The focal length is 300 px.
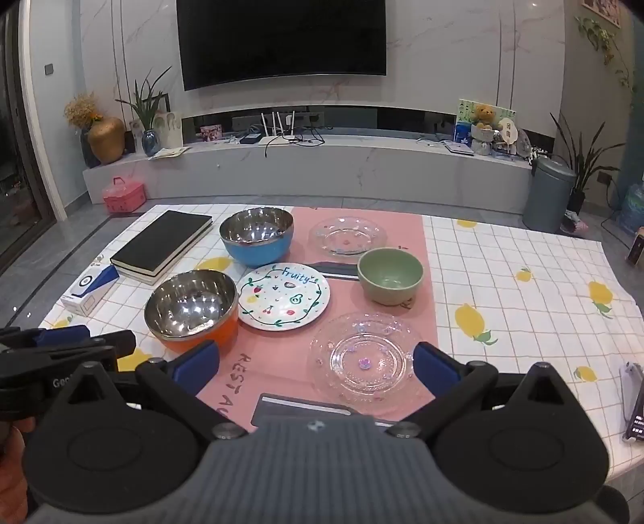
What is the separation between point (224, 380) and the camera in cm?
33.9

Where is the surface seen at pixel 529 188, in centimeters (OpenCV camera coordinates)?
(121.0, -47.1, 136.0)

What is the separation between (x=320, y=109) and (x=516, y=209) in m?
1.279

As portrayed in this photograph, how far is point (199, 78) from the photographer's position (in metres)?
1.424

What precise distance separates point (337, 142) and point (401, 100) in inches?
17.95

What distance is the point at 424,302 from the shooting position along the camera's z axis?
43.2cm

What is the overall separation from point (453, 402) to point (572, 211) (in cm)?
194.8

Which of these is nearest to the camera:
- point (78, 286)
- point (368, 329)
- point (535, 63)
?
point (368, 329)

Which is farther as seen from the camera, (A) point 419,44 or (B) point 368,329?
(A) point 419,44

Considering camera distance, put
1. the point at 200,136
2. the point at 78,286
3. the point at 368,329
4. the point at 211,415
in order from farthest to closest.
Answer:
the point at 200,136, the point at 78,286, the point at 368,329, the point at 211,415

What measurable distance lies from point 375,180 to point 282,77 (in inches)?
31.73

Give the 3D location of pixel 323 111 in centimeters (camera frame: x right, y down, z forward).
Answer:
(3.7, -93.3, 159.0)

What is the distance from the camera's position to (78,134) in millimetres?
1651

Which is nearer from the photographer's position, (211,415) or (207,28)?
(211,415)

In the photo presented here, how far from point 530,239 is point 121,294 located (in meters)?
0.852

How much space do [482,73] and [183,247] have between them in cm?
174.9

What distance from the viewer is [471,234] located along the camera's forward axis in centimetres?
57.2

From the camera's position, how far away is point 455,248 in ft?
1.760

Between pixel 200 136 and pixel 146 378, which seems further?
pixel 200 136

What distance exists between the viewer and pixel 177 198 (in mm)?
1760

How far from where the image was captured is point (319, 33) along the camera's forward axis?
1.205 m

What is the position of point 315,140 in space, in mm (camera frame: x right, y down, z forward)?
(-7, -709, 1536)

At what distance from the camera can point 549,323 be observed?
1.226ft
